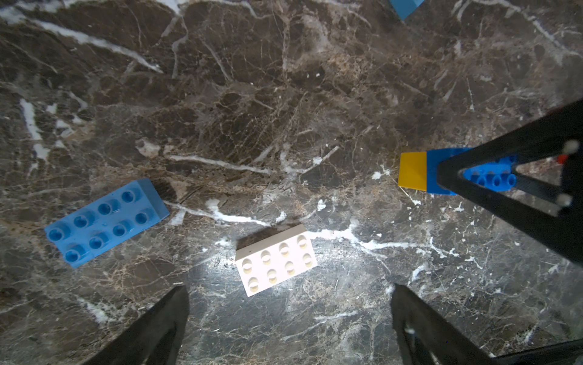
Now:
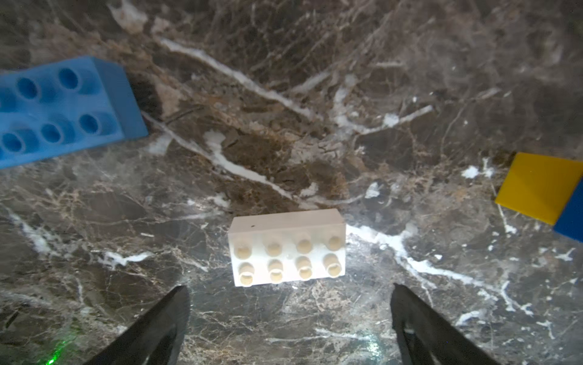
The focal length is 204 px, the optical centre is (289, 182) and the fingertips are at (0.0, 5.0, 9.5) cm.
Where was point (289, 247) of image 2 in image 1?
[277, 258]
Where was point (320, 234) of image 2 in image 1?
[295, 243]
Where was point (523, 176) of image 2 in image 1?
[412, 166]
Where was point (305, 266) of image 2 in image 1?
[290, 267]
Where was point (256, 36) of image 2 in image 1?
[225, 139]
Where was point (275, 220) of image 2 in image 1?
[264, 243]
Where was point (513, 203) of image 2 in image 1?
[411, 185]
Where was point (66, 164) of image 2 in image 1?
[116, 249]
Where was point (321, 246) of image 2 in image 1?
[298, 251]
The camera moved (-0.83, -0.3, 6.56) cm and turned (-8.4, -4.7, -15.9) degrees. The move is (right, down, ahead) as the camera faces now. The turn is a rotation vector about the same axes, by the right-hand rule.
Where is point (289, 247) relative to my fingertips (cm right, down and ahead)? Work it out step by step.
Same point in image 1: (277, 258)
Lens distortion: small, but non-square pixels can throw off triangulation
Depth by eye ≈ 11.1 cm
Right of the camera ≈ 0.0 cm
Down from the camera ≈ 3.3 cm
From the fingertips = (right, down, depth) - fingertips = (0.0, 3.3, 11.1) - (0.0, 5.0, 9.5) = (0.0, -1.7, 1.6) cm
If I closed now, would that point be between the fingertips? no
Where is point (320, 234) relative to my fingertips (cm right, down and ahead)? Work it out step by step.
Same point in image 1: (295, 243)
Lens distortion: small
Without the rotation = (295, 243) rotated by (8.4, 4.7, 15.9) degrees = (299, 214)
Disparity in x = 299 - 320 = -21 px
Pixels from centre = 299 - 289 = 10 px
Depth = (focal length × move right - pixels from centre × move ahead) / disparity = (204 × (-0.83) - 10 × 6.56) / (-21) = (-169.32 - 65.6) / (-21) = -234.92 / (-21) = 11.2 cm
Right of the camera ≈ 1.7 cm
Down from the camera ≈ 2.6 cm
From the fingertips = (right, down, depth) - fingertips = (1.7, 2.6, 11.2) - (0.0, 5.0, 9.5) = (1.7, -2.4, 1.7) cm
If I closed now, would that point be between the fingertips? no
